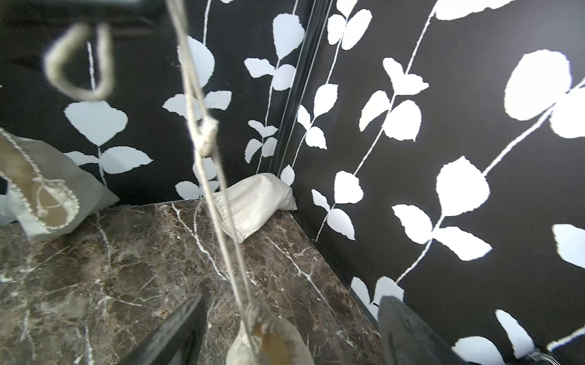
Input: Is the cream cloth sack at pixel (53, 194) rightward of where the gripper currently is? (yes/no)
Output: no
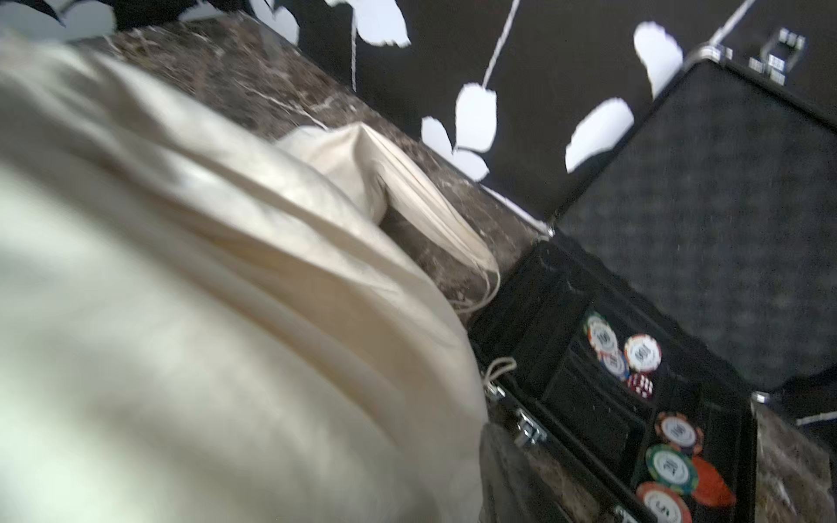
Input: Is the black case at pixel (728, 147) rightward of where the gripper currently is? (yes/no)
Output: yes
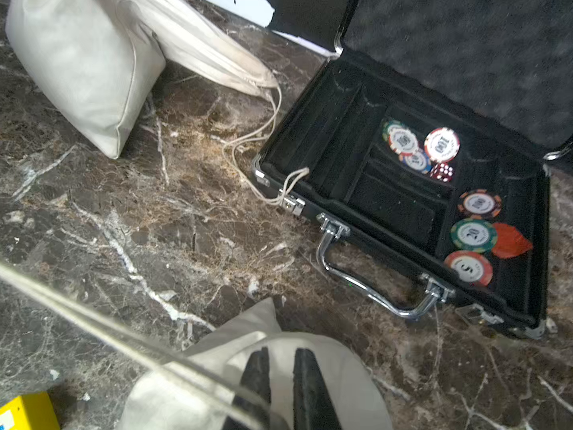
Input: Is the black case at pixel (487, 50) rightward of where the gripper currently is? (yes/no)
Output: yes
